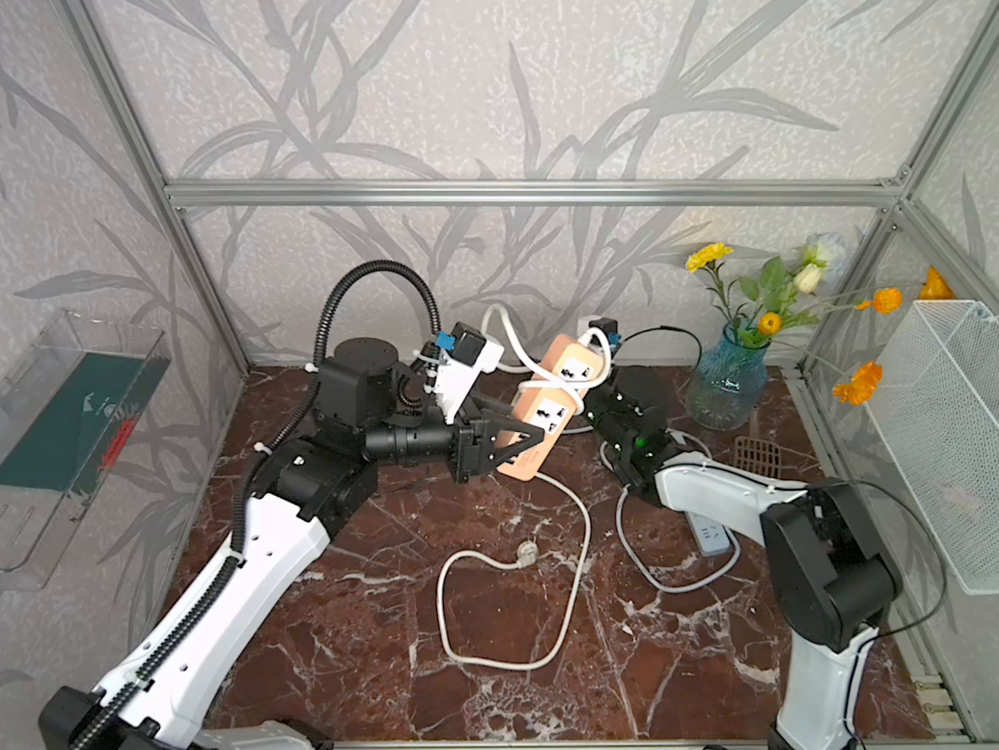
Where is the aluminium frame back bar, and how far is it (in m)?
(852, 194), 0.962 m
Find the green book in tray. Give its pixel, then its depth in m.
(72, 439), 0.686 m
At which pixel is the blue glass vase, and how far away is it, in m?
(728, 383), 1.048 m
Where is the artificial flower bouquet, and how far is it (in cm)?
(759, 310), 101.8 cm
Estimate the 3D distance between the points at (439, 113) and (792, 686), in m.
0.879
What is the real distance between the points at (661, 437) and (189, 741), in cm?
58.3
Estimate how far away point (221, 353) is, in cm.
119.5
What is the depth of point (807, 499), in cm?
56.1
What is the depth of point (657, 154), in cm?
93.7
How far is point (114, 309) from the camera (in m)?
0.879
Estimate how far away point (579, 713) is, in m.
0.811
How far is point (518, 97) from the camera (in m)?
0.871
